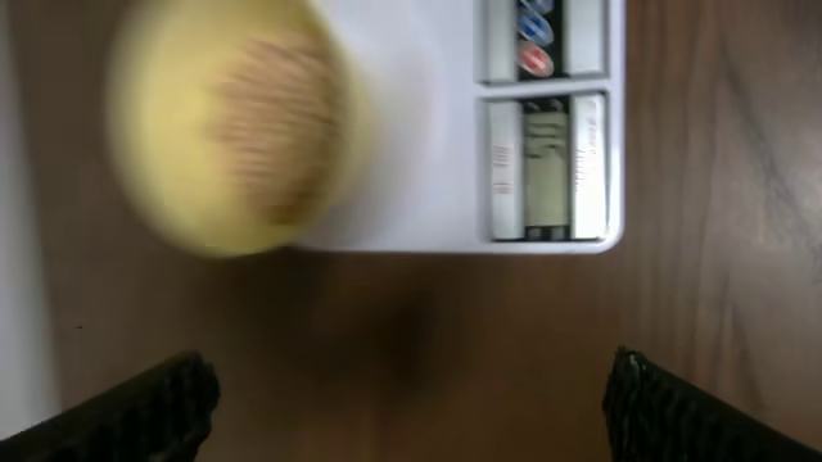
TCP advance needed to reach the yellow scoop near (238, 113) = 15cm
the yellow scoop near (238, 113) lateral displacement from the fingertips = Left by 9cm
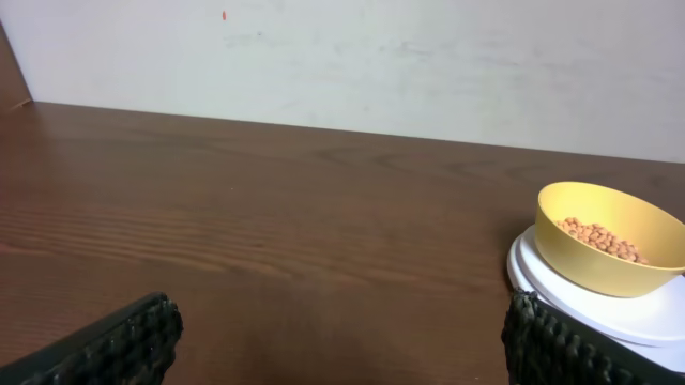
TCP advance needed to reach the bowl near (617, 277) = 14cm
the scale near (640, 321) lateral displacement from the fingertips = Right by 22cm
